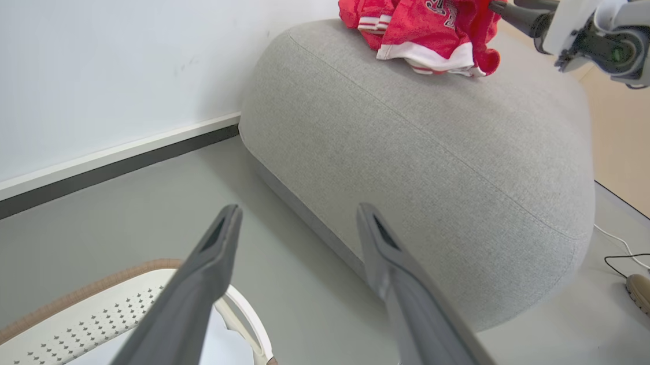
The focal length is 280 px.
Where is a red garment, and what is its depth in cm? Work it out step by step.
Position in the image: (436, 31)
Opposite edges: (345, 23), (495, 23)
Apparent size = 495 - 345 = 150 px
True size ~ 20.2 cm
Depth = focal length * true size / apparent size = 280 * 20.2 / 150 = 37.7 cm
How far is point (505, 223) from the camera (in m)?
0.320
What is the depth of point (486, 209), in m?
0.326
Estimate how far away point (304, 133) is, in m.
0.442
